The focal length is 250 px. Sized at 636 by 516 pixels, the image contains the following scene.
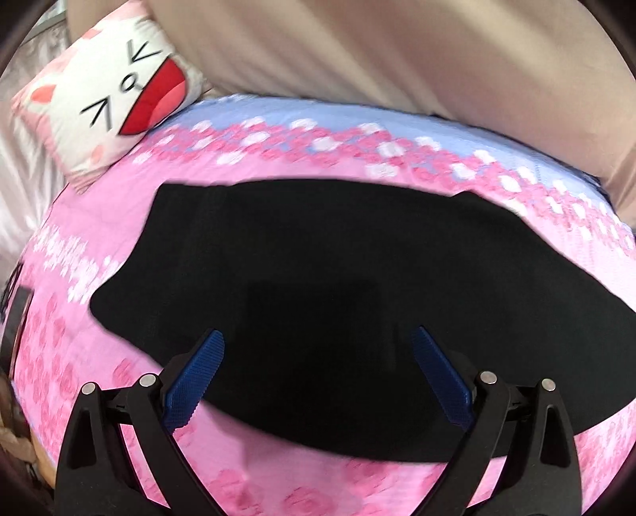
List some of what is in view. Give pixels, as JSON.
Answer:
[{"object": "pink rose-print bed cover", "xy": [99, 222]}, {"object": "beige curtain", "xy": [398, 48]}, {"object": "cat-face cushion", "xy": [107, 99]}]

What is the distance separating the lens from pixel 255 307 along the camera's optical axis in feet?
0.541

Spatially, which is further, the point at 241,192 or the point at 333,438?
the point at 241,192

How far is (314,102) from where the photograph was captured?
0.392 meters

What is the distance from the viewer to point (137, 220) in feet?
0.776

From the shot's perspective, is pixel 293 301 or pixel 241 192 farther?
pixel 241 192

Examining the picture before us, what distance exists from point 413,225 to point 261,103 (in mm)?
390

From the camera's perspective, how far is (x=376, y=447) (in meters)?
0.115

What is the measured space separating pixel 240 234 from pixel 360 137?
9.14 inches

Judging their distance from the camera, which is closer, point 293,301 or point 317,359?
point 317,359

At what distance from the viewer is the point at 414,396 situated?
0.129 m

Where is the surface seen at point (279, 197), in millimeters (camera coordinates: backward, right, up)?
(-206, -32, 53)

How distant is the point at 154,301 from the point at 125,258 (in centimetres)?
9.0

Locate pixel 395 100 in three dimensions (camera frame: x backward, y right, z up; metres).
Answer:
(-0.345, 0.137, 0.274)

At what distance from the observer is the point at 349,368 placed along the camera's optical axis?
0.142 m

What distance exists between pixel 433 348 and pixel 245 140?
0.350 metres

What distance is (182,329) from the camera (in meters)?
0.157

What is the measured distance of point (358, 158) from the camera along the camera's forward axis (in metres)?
0.284
